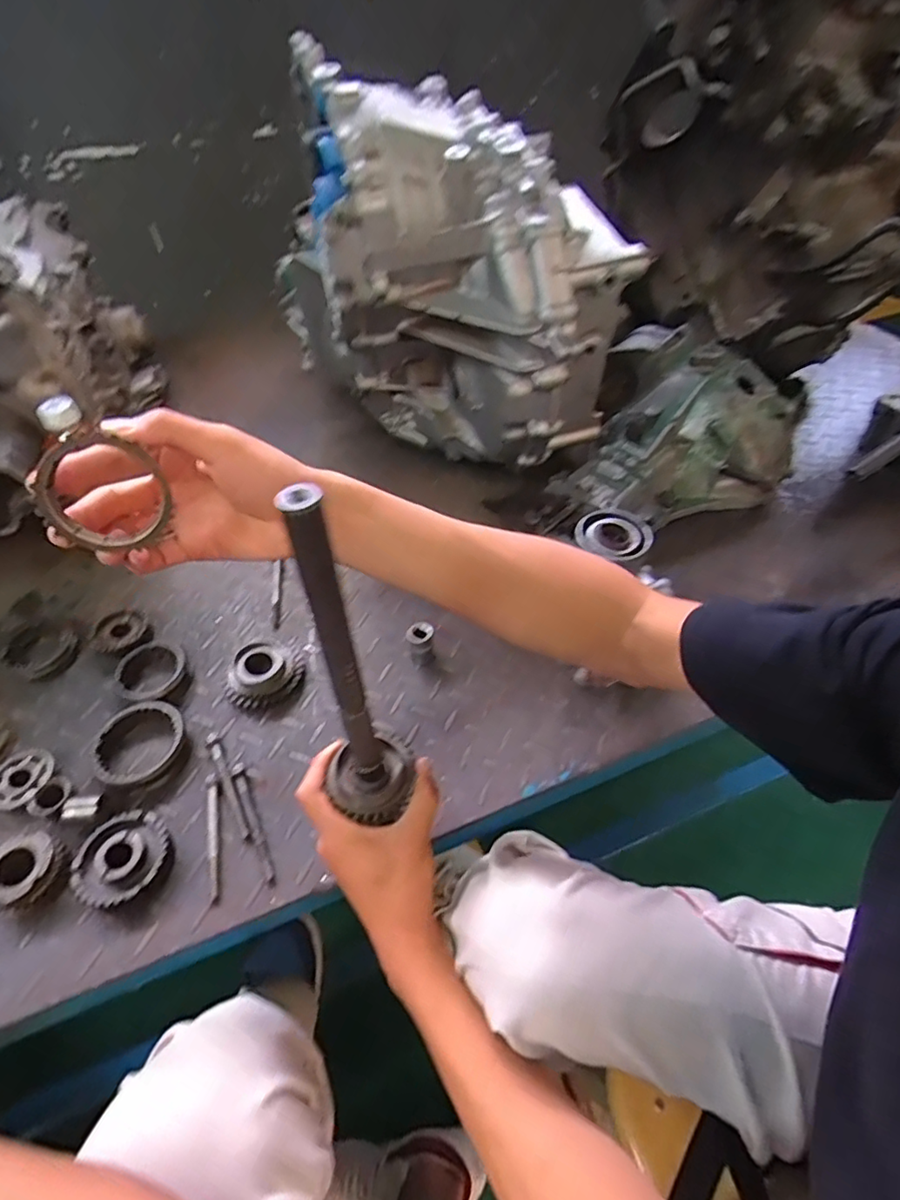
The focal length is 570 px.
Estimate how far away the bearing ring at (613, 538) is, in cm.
51.0
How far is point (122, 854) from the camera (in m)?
0.44
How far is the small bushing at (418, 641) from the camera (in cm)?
57.4
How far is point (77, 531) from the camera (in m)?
0.30
